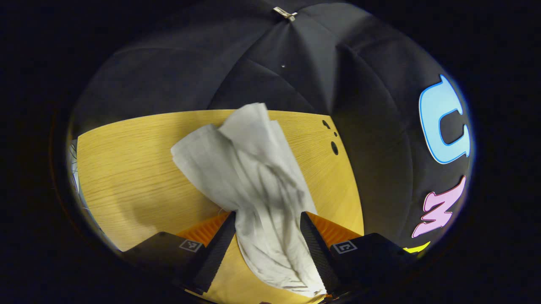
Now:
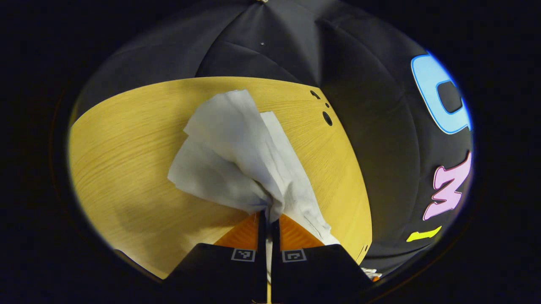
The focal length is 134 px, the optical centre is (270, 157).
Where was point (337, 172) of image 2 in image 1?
[338, 197]
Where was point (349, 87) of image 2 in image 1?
[358, 118]
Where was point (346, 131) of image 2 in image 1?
[350, 159]
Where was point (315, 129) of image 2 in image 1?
[324, 160]
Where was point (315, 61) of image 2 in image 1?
[330, 89]
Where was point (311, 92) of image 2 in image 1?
[323, 122]
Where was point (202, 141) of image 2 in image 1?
[245, 176]
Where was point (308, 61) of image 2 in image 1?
[324, 89]
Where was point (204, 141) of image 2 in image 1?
[247, 176]
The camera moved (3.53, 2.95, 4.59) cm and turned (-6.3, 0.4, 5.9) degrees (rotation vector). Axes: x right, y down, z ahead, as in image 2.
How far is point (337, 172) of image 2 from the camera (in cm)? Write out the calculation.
Match in image 1: (338, 197)
Lens distortion: too large to triangulate
Estimated depth: about 32.0 cm
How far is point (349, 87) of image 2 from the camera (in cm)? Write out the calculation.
Match in image 1: (358, 118)
Lens distortion: too large to triangulate
Estimated depth: about 35.4 cm
